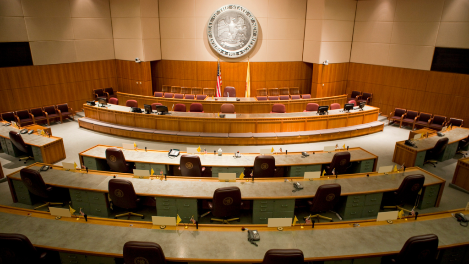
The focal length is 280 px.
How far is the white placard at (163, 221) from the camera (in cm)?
406.6
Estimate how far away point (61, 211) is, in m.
4.254
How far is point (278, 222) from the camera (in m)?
4.055
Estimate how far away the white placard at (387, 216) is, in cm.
428.1
